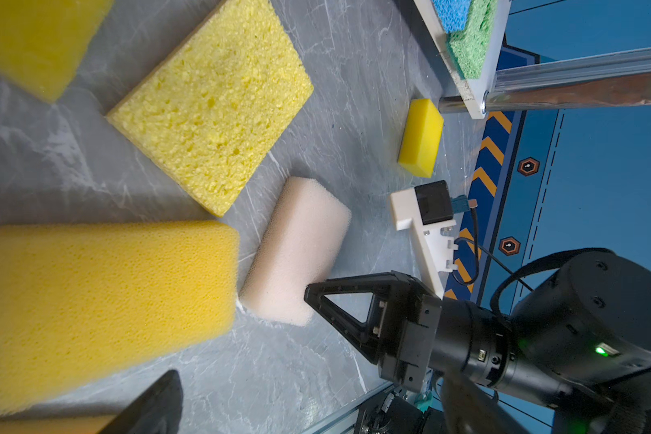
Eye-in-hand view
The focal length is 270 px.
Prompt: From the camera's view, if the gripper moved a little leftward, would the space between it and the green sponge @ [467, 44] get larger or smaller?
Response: larger

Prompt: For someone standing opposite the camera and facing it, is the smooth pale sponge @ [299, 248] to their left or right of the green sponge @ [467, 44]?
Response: right

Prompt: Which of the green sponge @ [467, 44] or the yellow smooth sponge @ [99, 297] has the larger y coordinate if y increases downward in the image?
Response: the yellow smooth sponge

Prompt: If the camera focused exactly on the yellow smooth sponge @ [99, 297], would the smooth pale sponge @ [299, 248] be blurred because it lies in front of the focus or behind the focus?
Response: behind the focus

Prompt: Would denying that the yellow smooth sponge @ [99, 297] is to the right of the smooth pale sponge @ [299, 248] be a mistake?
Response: no

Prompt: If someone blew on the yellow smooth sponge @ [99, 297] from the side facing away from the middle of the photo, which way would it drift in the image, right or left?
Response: right

